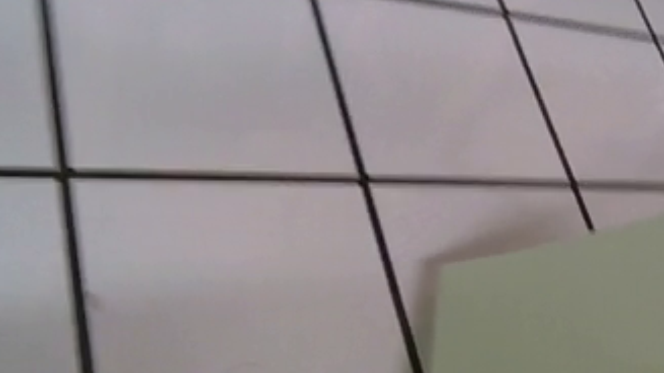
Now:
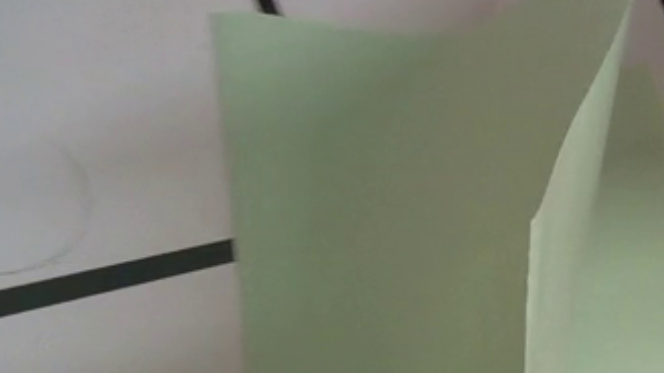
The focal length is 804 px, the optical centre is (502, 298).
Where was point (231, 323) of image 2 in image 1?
out of view
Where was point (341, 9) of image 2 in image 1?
[438, 315]
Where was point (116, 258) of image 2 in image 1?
out of view
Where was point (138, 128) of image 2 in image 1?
out of view
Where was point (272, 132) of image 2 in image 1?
out of view
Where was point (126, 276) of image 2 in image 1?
out of view
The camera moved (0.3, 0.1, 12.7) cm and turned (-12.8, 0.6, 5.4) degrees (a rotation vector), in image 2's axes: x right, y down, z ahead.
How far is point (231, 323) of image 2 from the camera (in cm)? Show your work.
Match in image 1: out of view, so can't triangulate
Depth by eye ≈ 12.4 cm
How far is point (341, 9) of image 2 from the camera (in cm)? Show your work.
Match in image 1: (438, 315)
Lens distortion: small
Without the rotation = (438, 315) rotated by (12.8, -0.6, -5.4) degrees = (421, 140)
Shift in y = 140 - 9 = 131 px
Pixels from centre = 140 - 298 = -158 px
Depth = (focal length · move down - pixels from centre · move ahead) / shift = (804 · 0.1 - (-158) · 12.7) / 131 = (80.4 - (-2006.6)) / 131 = 2087 / 131 = 15.9 cm
